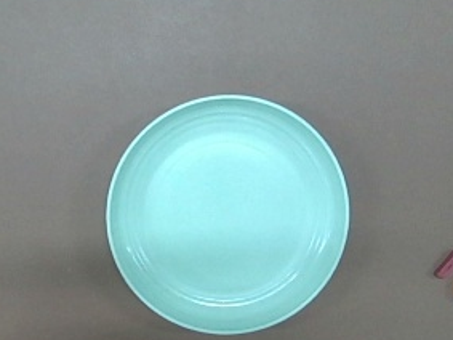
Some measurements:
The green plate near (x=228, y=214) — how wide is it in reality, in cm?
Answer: About 19.5 cm, judging by the image.
